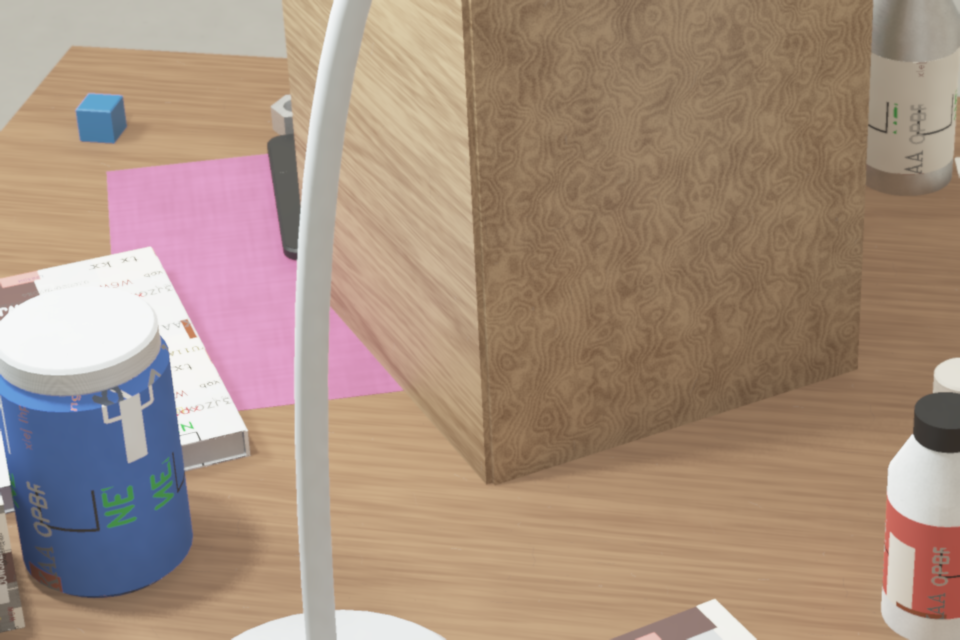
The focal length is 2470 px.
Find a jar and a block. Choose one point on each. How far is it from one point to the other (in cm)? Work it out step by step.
Jar: at (93, 442), depth: about 114.3 cm
Block: at (101, 118), depth: about 160.0 cm
Difference across the image: about 19.8 cm
Depth difference = 160.0 - 114.3 = 45.7 cm
Straight-line distance = sqrt(difference across the image^2 + depth difference^2) = sqrt(19.8^2 + 45.7^2) = 49.8 cm
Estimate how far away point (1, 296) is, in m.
1.413
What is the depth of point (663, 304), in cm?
125.7
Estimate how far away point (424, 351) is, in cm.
129.4
